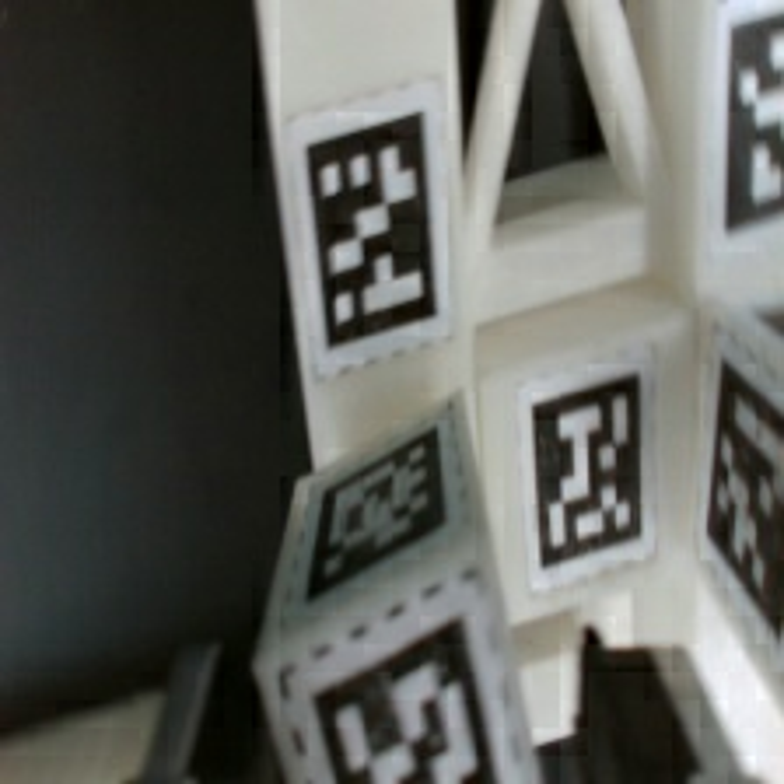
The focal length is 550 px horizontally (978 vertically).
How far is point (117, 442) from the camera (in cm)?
20.4
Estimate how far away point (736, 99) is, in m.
0.094
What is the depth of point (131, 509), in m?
0.209
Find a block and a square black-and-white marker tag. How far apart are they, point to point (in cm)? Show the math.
Block: pixel (386, 656), depth ≈ 7.0 cm
Square black-and-white marker tag: pixel (369, 229), depth ≈ 9.3 cm
Difference in the image plane ≈ 3.4 cm
Depth difference = 9.3 - 7.0 = 2.3 cm
Distance = √(difference in the image plane² + depth difference²) = √(3.4² + 2.3²) = 4.1 cm
